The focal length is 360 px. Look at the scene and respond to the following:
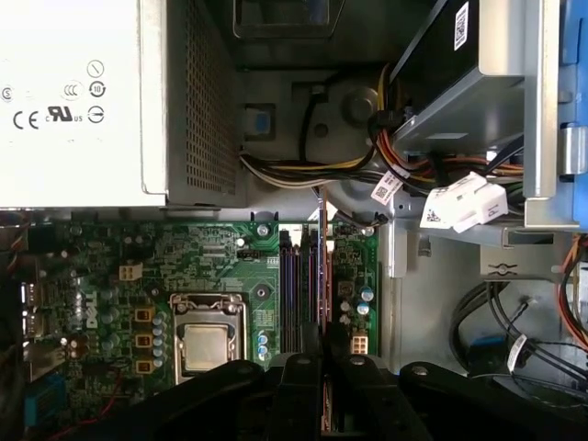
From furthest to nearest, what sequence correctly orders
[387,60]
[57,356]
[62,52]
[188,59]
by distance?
[57,356] > [387,60] > [188,59] > [62,52]

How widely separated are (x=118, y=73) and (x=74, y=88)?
14mm

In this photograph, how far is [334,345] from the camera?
0.14 metres

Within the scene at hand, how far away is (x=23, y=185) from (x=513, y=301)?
11.70 inches

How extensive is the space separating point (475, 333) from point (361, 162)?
0.509ft

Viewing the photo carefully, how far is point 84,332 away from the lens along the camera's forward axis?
25.9 centimetres

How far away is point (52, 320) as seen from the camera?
0.850 ft

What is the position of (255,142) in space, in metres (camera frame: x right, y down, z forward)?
(-0.028, -0.058, 0.258)

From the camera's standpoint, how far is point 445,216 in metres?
0.14

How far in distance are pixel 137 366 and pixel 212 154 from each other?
0.575 feet

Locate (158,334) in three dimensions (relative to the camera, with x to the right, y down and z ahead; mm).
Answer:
(-94, 77, 250)

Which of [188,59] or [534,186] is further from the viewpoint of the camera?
[188,59]

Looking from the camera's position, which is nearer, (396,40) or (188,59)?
(188,59)

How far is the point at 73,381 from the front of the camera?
26.0 cm

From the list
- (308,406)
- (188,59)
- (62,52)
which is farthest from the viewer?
(188,59)

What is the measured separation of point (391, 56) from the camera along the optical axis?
8.80 inches

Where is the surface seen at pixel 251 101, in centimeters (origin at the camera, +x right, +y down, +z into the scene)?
(-3.1, -8.7, 25.8)

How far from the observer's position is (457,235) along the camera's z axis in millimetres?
149

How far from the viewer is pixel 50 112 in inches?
4.28

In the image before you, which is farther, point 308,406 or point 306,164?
point 306,164

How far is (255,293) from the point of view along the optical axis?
10.00 inches

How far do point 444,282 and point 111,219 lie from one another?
24.6 cm

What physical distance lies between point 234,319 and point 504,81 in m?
0.21
